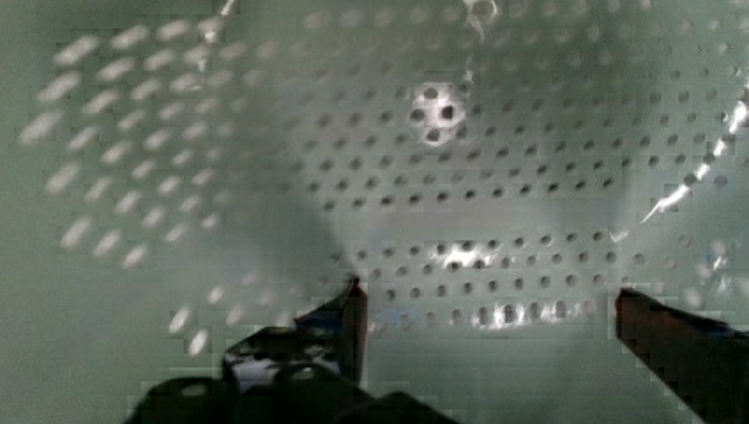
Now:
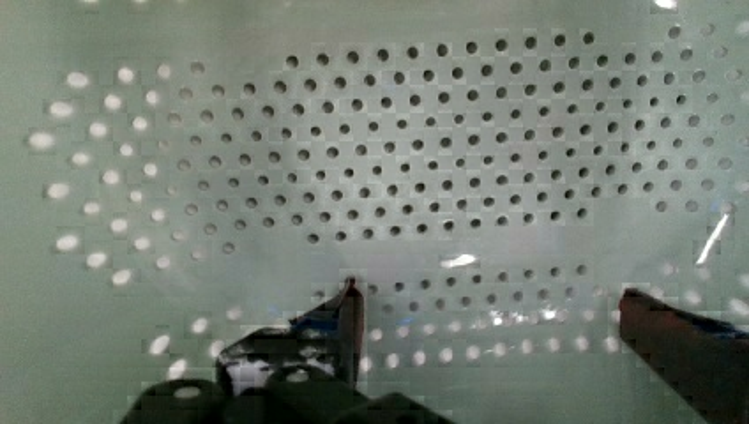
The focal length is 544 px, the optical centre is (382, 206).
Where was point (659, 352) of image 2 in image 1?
on the gripper
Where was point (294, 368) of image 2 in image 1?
on the gripper
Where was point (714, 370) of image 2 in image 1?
on the gripper
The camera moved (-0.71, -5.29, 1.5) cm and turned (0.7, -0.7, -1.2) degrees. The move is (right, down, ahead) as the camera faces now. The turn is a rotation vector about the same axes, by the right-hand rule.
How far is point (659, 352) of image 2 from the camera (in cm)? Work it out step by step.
Same point in image 1: it moves with the camera, so can't triangulate
Depth ≈ 14.9 cm
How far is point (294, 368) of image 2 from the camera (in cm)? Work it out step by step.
Same point in image 1: it moves with the camera, so can't triangulate
Depth ≈ 10.5 cm
